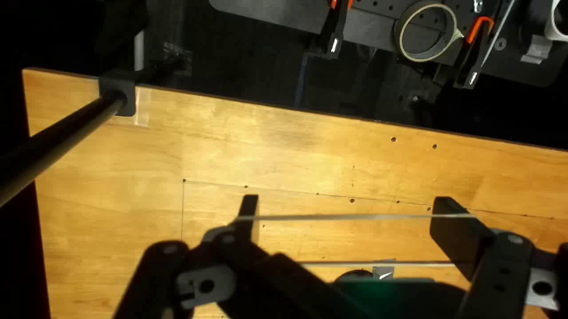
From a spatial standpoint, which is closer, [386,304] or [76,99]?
[386,304]

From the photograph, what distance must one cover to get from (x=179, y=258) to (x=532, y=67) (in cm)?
69.3

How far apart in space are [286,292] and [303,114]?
0.450 m

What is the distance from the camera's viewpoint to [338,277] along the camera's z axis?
0.667 m

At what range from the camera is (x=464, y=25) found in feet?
1.754

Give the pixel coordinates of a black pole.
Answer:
[67,139]

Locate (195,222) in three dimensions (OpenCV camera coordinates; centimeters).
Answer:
(-16.0, 10.8, 57.3)

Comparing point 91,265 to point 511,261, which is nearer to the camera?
point 511,261

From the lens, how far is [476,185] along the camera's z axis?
2.034ft

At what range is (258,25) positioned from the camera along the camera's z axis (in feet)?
3.750

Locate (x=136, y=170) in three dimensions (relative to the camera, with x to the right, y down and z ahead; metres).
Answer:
(-0.240, 0.016, 0.521)

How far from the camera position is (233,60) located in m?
1.182

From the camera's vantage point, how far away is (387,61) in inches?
49.24

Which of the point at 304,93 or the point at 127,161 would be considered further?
the point at 304,93

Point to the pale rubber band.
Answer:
(355, 217)

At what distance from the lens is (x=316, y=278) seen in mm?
89

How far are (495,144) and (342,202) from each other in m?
0.295

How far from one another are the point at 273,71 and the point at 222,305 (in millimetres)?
1167

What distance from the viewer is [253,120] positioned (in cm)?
51.1
